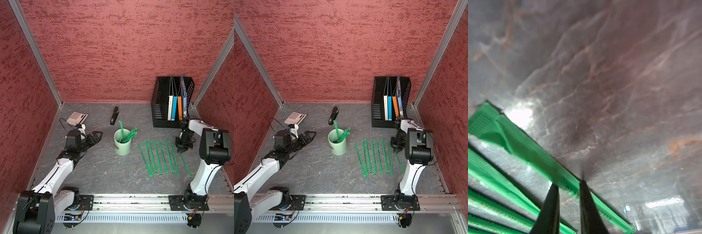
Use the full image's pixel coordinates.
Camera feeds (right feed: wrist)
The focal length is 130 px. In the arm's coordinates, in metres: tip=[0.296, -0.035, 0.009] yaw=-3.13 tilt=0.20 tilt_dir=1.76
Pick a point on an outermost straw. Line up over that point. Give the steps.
Outermost straw: at (528, 150)
Going straight down, the gripper lands at: (571, 188)
Offset right in the image ≈ -0.023 m
Offset up in the image ≈ 0.042 m
Image right, in the arm's axes = (cos(yaw), sin(yaw)) = (cos(-3.13), sin(-3.13)) = (-1.000, -0.012)
Image up, in the arm's axes = (-sin(yaw), cos(yaw)) = (0.012, -1.000)
Move = offset right × image right + offset up × image up = -0.023 × (-1.000, -0.012) + 0.042 × (0.012, -1.000) = (0.024, -0.042) m
New position = tip + move = (0.296, -0.035) + (0.024, -0.042) = (0.320, -0.077) m
Length of the move = √(0.024² + (-0.042)²) = 0.048 m
Lined up before moving (within 0.02 m)? 0.048 ≥ 0.02, so no
